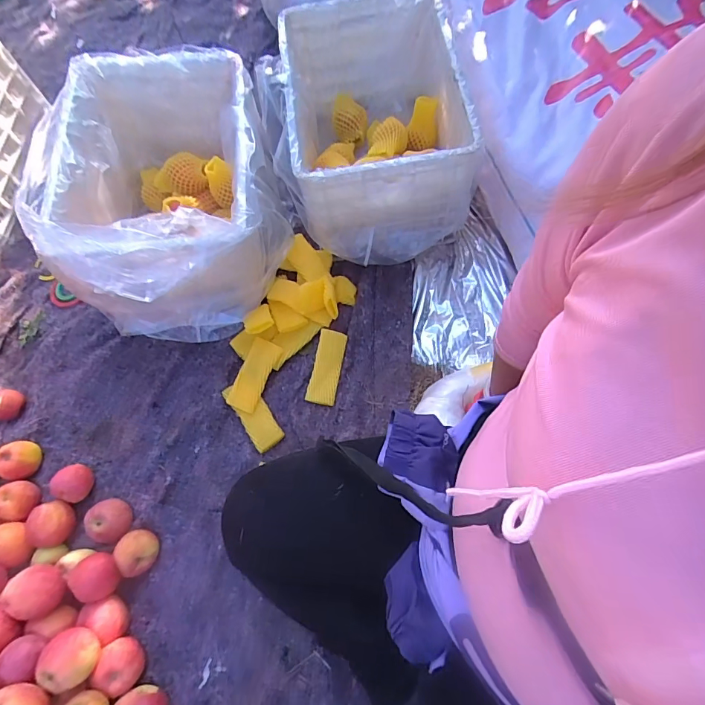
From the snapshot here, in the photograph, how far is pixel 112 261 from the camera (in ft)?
2.232

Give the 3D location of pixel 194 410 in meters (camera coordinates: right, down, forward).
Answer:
(-0.326, 0.120, 0.875)

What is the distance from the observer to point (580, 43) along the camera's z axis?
1033 millimetres

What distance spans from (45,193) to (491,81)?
0.990 metres

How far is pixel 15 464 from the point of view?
2.756 feet

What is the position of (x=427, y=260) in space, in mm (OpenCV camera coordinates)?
(179, -219, 1014)

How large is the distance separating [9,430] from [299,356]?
65.0 centimetres

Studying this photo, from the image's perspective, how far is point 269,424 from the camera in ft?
2.845

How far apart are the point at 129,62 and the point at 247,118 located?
31.8cm

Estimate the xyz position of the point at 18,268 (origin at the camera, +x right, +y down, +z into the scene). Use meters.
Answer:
(-0.851, -0.215, 1.083)

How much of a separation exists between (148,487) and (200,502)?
11.3 cm

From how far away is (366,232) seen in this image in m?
0.915

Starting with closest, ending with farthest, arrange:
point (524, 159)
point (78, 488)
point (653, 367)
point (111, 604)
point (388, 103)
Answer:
1. point (653, 367)
2. point (111, 604)
3. point (78, 488)
4. point (524, 159)
5. point (388, 103)

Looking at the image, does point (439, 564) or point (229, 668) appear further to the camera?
point (229, 668)

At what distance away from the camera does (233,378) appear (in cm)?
91.9

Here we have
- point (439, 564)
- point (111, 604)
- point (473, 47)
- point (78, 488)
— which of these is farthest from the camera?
point (473, 47)

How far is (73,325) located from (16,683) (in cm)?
67.6

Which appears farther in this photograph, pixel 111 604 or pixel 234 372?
pixel 234 372

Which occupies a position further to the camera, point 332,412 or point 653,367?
point 332,412

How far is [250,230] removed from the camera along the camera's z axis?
707mm

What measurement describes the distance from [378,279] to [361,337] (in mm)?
165

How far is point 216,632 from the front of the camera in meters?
0.767

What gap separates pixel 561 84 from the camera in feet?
3.214
